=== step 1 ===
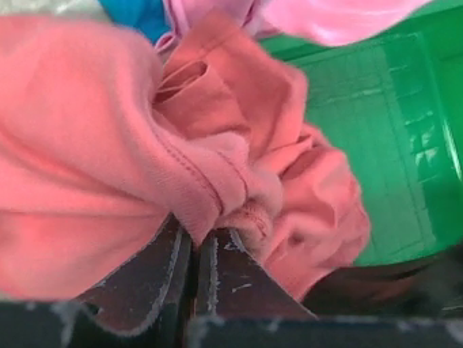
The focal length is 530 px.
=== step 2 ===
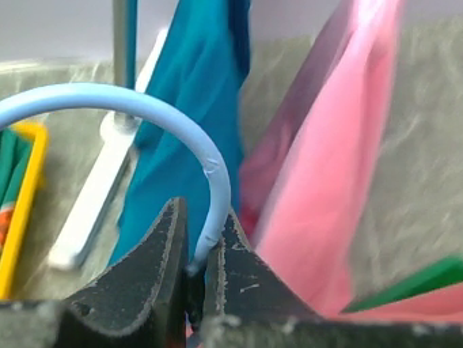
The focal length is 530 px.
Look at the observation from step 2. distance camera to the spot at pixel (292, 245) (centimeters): 27
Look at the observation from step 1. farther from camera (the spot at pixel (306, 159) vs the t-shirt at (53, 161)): spot at pixel (306, 159)
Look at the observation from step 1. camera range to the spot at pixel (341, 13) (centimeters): 19
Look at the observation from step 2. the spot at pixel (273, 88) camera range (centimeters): 73
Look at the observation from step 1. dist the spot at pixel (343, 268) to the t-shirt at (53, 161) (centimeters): 18
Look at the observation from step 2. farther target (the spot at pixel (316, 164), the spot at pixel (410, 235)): spot at pixel (410, 235)
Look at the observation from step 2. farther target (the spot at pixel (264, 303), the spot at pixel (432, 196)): spot at pixel (432, 196)
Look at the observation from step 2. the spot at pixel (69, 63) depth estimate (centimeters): 73
